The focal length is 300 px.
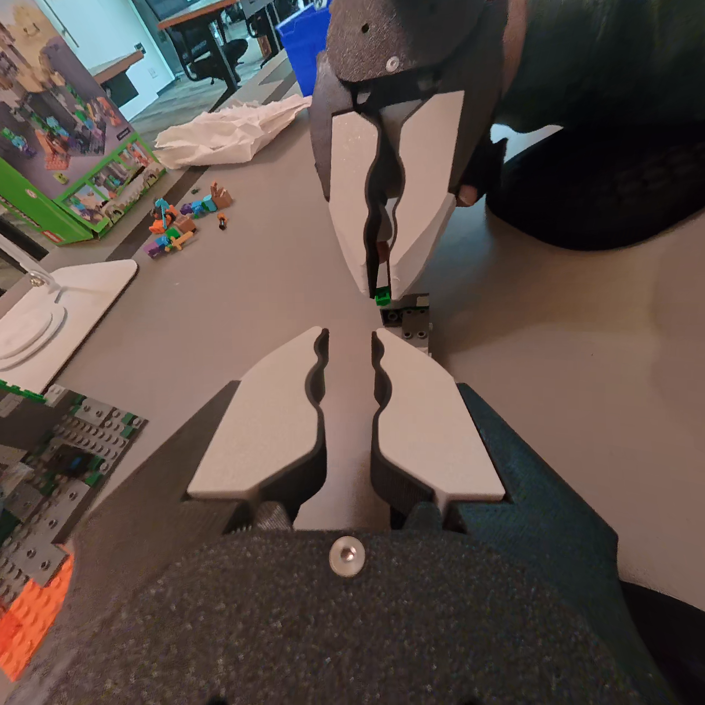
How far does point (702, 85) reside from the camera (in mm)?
193

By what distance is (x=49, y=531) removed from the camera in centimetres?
18.0

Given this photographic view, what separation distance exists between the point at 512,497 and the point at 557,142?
12.15 inches

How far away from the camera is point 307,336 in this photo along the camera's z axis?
11.7cm

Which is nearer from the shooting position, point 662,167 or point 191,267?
point 662,167

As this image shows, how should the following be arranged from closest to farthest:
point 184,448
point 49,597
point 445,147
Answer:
point 184,448 < point 445,147 < point 49,597

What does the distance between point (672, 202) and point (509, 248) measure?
0.093 m

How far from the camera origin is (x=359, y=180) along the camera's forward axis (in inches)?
5.98

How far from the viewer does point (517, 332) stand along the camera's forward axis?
0.183m

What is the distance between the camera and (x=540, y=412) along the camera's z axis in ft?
0.507

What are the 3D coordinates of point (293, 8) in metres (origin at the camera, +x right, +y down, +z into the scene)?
(-0.659, -3.864, 3.327)

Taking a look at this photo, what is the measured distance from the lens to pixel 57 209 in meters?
0.380

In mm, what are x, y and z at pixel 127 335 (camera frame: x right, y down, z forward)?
(-213, -16, 280)

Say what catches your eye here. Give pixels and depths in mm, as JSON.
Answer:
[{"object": "green set box", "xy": [72, 152], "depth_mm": 391}]

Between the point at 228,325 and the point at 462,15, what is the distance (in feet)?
0.757

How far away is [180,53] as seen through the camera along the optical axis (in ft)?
8.744

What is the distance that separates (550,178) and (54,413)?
0.424m

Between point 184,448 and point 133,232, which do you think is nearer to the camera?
point 184,448
